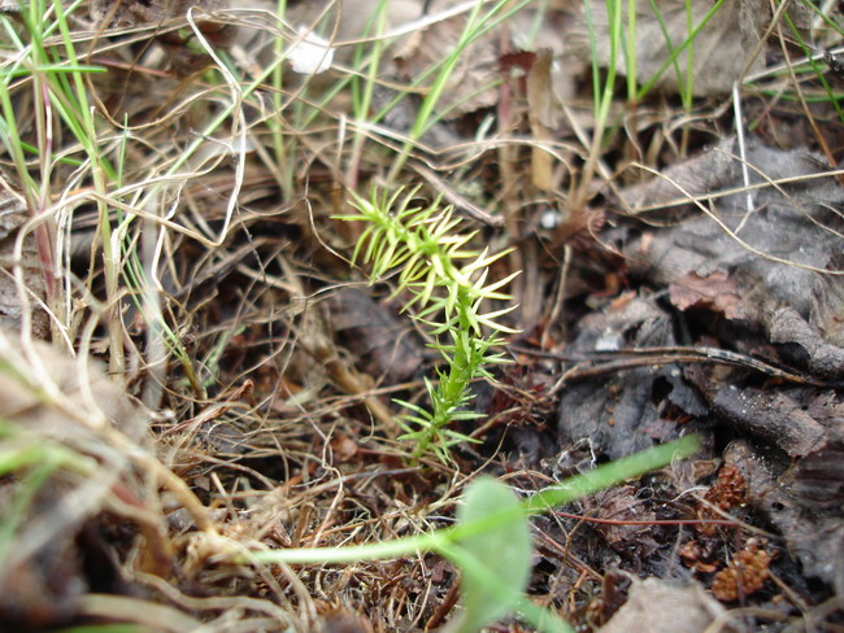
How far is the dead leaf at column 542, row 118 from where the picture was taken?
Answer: 0.155 meters
